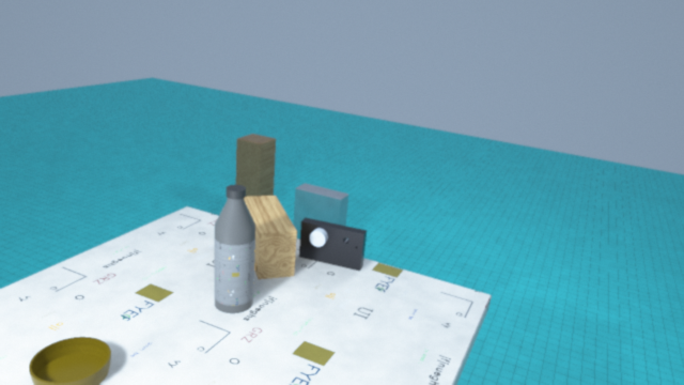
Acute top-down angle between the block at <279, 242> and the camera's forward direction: 21 degrees
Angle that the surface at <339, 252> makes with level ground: 90 degrees
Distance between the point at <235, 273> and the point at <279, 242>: 14 cm
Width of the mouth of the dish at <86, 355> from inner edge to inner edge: 9 cm
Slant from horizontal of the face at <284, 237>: 89 degrees
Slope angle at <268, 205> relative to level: 0 degrees
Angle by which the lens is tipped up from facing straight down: 70 degrees
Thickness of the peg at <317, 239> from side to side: 3 cm
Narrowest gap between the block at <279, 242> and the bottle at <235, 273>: 6 cm
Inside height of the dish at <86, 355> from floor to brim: 2 cm
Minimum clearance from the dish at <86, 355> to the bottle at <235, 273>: 18 cm
